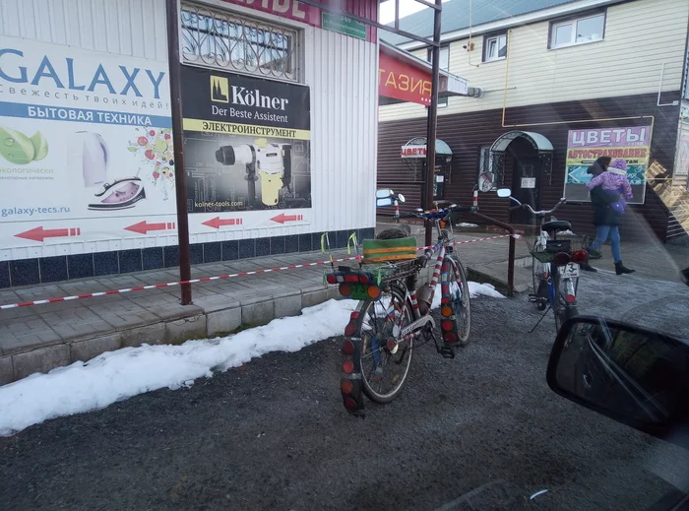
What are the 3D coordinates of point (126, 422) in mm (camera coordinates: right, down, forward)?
(-1525, 1171, 3291)

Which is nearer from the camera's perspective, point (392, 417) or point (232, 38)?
point (392, 417)

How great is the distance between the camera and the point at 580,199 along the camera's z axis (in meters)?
13.8

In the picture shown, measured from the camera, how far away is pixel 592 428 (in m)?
3.32

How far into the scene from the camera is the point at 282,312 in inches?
213

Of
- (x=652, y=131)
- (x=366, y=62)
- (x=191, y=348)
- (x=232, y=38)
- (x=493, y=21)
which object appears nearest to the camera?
(x=191, y=348)

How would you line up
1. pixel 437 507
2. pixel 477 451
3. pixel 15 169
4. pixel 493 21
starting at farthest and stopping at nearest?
pixel 493 21, pixel 15 169, pixel 477 451, pixel 437 507

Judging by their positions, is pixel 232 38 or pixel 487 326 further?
pixel 232 38

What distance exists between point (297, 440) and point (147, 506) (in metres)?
0.98

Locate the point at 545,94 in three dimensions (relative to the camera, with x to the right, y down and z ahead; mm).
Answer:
(6092, -4885, 14234)

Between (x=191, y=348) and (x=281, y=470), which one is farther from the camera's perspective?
(x=191, y=348)

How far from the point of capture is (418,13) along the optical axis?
20.7m

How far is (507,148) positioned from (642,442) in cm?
1307

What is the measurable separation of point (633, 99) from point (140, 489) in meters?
14.5

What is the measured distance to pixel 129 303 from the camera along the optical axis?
4980 mm

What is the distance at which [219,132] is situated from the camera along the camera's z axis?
6.79m

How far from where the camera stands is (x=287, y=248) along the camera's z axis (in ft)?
25.7

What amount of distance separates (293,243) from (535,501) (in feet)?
19.3

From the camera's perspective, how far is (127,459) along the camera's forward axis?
288 centimetres

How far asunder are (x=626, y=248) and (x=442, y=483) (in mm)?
11250

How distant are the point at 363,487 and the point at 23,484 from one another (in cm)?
189

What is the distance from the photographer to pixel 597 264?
9172mm

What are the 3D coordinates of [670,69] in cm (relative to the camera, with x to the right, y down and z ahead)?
(832, -474, 1199)
